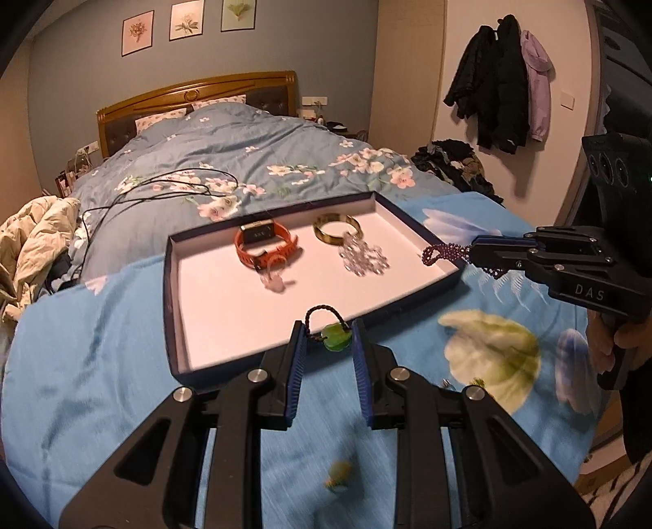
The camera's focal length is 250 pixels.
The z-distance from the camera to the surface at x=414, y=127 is 187.8 centimetres.
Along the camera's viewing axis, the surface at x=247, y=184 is 74.1 centimetres out.
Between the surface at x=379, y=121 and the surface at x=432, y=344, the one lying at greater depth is the surface at x=379, y=121.
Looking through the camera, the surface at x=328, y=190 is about 70.3 centimetres away.
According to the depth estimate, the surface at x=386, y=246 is 31.2 centimetres from the camera.
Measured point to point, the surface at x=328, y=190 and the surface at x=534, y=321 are 61.1 centimetres apart.
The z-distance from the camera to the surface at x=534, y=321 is 21.7 centimetres.
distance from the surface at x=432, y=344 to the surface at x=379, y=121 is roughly 260.9 centimetres
